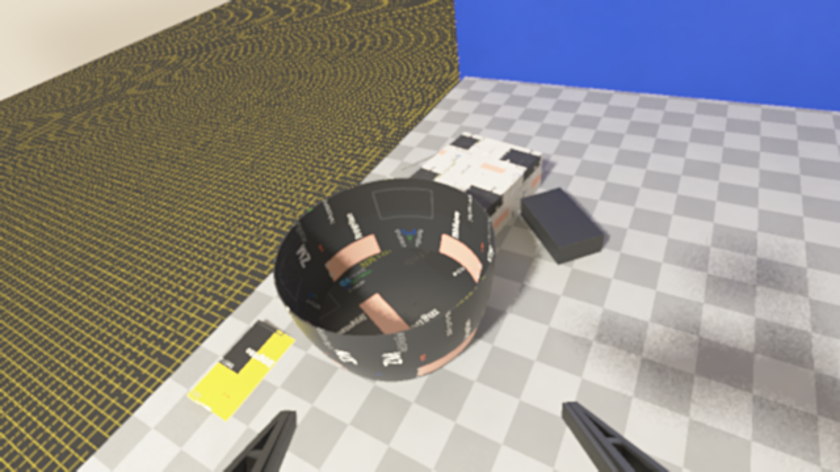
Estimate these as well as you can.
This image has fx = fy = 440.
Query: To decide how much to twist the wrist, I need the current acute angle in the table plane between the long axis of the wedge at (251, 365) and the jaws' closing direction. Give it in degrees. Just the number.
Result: 58
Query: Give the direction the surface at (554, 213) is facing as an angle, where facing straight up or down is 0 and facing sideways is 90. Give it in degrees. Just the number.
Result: 0
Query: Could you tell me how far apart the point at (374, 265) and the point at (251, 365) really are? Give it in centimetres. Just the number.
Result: 17.2
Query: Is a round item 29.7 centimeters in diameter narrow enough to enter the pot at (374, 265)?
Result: No
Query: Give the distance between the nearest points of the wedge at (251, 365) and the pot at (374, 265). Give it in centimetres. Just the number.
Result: 2.9
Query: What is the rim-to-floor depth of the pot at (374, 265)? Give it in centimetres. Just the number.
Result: 9.5
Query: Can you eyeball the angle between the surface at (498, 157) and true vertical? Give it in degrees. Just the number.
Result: 90
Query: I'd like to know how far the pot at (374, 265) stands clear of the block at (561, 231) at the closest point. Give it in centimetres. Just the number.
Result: 8.7
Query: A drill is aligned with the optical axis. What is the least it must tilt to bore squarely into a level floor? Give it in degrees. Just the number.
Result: 48
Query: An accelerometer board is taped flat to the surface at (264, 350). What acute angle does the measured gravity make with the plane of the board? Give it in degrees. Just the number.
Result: 81
